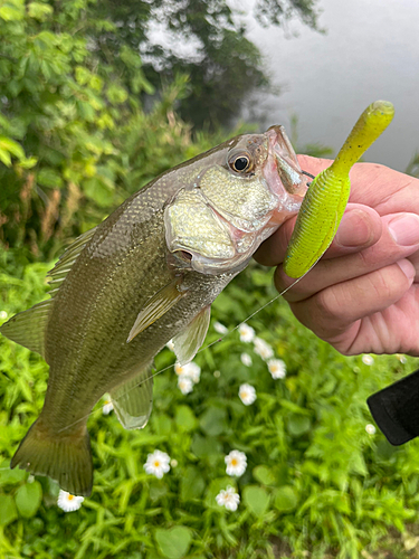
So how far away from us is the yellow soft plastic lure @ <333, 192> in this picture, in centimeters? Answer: 14.7 cm
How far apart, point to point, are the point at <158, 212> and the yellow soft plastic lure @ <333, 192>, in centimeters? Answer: 8.4 cm
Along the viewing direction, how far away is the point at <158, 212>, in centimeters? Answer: 19.3 cm
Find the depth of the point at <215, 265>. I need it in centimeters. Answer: 18.8 cm
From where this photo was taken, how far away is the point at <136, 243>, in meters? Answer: 0.195 m
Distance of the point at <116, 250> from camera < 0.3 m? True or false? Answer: true
